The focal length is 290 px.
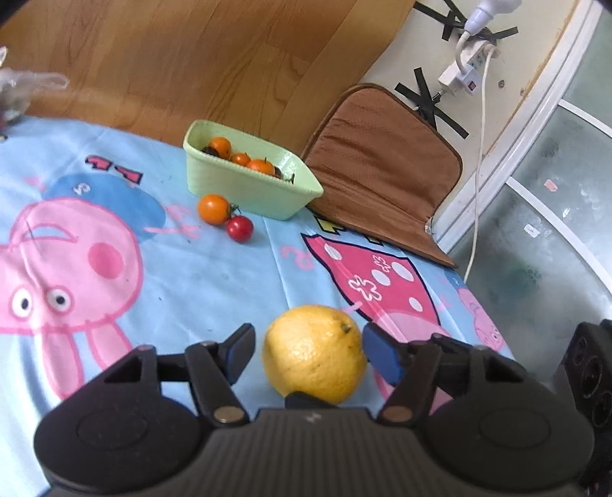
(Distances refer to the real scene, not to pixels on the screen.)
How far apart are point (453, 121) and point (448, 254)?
33.4 cm

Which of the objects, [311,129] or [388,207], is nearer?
[311,129]

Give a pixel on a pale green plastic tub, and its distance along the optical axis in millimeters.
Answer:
[249, 179], 273 millimeters

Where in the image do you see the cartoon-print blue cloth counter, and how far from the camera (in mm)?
[214, 275], 212 mm

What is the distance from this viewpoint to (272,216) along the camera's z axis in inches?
12.86

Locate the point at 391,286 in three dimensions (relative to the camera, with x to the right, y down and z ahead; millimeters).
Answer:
(97, 29, 345)

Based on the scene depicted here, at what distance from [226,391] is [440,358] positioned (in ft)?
0.239

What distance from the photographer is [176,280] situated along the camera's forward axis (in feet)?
0.621

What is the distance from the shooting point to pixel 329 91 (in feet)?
1.354

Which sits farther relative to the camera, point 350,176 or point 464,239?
point 464,239

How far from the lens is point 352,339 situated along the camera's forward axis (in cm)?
15.1

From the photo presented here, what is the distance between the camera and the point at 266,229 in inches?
11.89

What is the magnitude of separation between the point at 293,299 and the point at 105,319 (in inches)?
5.90

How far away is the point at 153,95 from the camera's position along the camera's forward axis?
0.335 metres

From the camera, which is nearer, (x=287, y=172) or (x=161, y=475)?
(x=161, y=475)

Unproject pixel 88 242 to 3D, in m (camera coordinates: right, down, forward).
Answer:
(-0.167, -0.015, 0.163)

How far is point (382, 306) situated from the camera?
0.297 metres

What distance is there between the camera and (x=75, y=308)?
126mm

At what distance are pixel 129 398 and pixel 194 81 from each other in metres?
0.446
